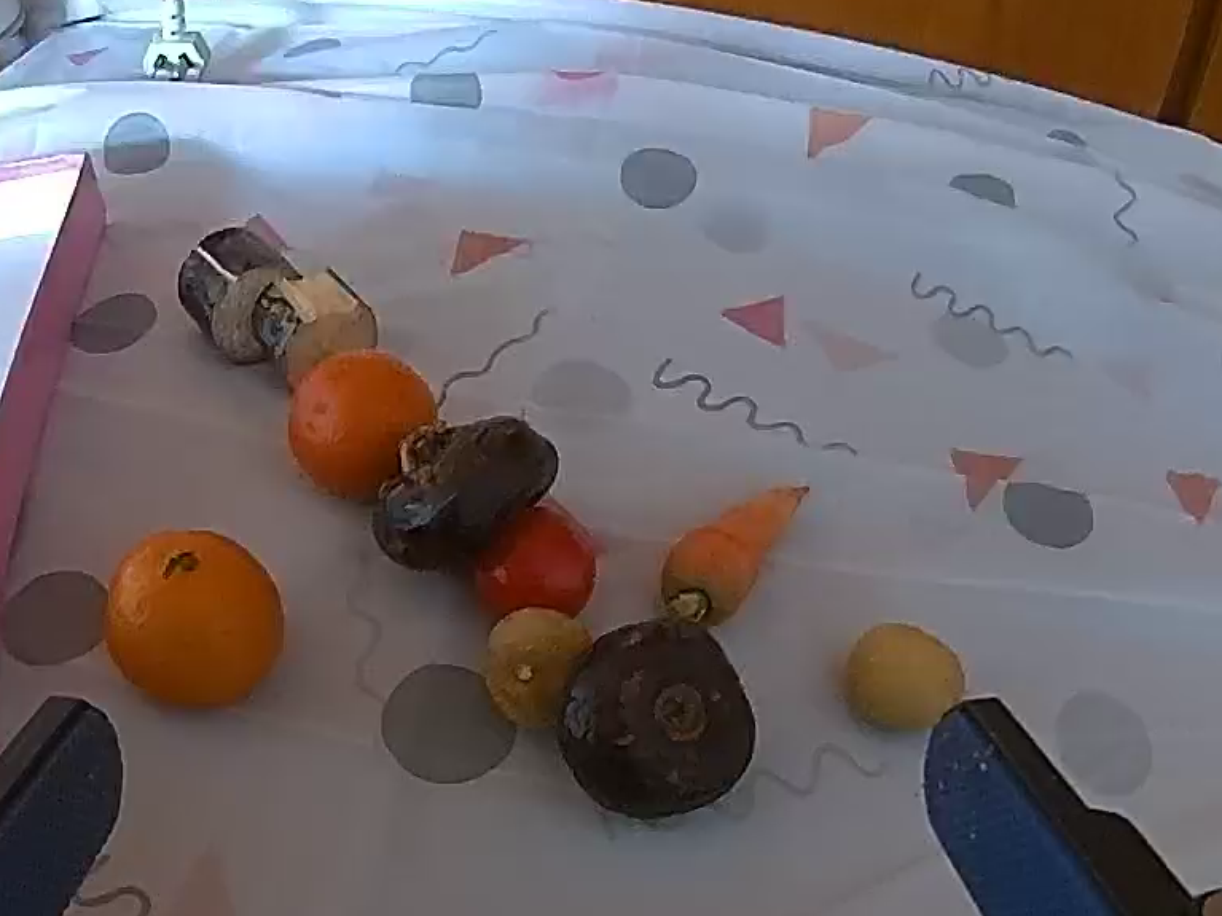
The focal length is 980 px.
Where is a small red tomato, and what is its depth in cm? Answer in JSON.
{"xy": [537, 563], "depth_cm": 22.9}
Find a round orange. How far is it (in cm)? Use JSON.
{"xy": [191, 606], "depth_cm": 20.0}
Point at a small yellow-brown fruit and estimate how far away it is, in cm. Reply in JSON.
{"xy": [900, 677], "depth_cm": 21.1}
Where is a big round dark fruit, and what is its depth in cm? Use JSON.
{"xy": [652, 712], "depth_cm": 19.3}
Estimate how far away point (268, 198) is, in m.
0.379
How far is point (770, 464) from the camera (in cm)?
28.6
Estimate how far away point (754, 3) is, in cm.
48.3
